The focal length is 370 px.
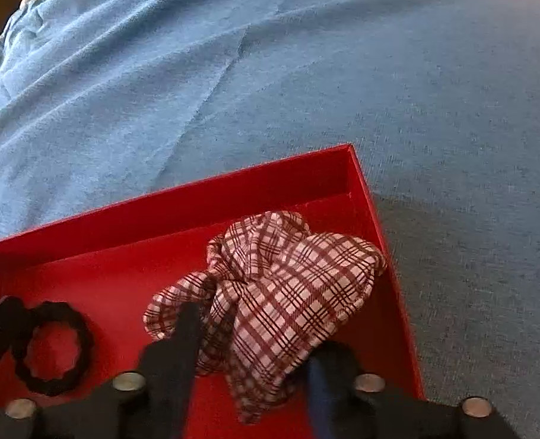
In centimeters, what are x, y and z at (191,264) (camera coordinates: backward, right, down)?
(-17.7, -3.9, 2.2)

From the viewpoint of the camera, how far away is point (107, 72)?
281 mm

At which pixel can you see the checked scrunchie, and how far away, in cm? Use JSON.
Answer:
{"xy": [282, 284], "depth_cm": 11.0}

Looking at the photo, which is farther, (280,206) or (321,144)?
(321,144)

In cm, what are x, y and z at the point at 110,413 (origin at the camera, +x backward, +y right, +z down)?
(-6.4, -3.3, 4.1)

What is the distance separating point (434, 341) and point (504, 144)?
11.8 centimetres

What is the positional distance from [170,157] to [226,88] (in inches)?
2.58

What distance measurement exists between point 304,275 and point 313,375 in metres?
0.031

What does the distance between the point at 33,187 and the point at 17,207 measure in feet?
0.067

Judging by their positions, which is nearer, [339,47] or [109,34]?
[339,47]

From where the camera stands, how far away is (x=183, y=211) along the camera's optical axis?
0.575 ft

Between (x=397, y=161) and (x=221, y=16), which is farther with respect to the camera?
(x=221, y=16)

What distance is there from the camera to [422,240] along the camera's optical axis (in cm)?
16.2

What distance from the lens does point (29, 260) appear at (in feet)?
0.636

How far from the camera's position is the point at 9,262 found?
0.193 metres

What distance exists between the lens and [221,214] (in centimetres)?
17.9

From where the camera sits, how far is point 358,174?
0.146m

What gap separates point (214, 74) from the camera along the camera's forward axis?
252 millimetres
